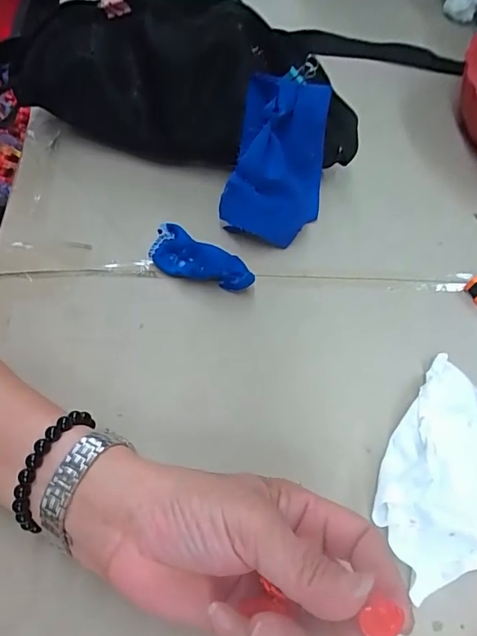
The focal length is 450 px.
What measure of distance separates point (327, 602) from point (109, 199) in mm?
328

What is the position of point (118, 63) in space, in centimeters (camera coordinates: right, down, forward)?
(-9.3, -19.2, 36.4)

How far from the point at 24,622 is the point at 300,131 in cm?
37.7

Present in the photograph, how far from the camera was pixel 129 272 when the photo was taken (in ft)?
1.12

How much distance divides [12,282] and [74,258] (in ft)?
0.17

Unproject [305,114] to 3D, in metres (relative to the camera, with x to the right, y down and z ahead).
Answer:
(0.050, -0.154, 0.376)

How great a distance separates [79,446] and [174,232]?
186 millimetres

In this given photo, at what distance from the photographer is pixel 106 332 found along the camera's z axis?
314mm

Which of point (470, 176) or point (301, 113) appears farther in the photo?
point (470, 176)

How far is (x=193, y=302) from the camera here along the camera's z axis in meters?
0.34

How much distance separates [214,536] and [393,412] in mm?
168

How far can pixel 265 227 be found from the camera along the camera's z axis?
0.37 meters

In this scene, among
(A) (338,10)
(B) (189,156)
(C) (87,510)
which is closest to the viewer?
(C) (87,510)

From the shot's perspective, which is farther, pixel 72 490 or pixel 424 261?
pixel 424 261

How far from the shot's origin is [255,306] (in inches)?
13.53

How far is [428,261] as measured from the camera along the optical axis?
14.94 inches

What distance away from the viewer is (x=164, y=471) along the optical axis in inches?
8.01

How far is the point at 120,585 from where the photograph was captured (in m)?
0.19

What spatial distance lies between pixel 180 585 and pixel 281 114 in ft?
1.05

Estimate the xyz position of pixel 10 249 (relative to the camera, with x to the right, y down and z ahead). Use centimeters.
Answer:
(-17.9, -5.3, 34.9)

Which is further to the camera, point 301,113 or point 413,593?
point 301,113

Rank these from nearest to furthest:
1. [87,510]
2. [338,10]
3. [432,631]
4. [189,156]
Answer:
[87,510] < [432,631] < [189,156] < [338,10]

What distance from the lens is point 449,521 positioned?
0.26 m
